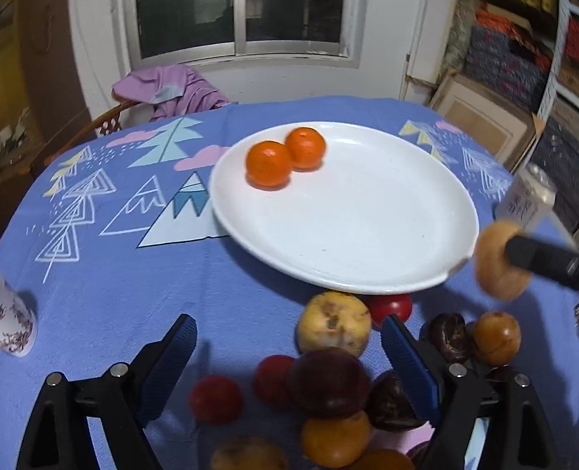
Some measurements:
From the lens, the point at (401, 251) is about 20.5 cm away.
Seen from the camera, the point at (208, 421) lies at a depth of 10.6 cm.
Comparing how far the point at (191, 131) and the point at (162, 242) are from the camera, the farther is the point at (191, 131).
